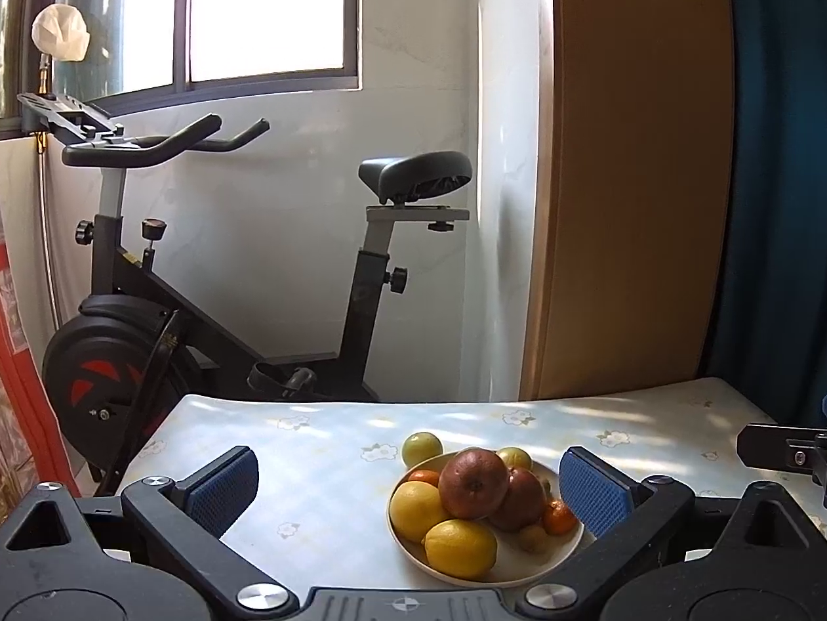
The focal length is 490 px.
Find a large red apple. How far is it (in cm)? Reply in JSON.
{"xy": [472, 486], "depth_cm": 39.3}
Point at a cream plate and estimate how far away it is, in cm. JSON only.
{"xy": [515, 568], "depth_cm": 40.7}
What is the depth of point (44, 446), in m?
0.698
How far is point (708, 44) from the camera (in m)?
0.530
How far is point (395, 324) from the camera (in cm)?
132.1
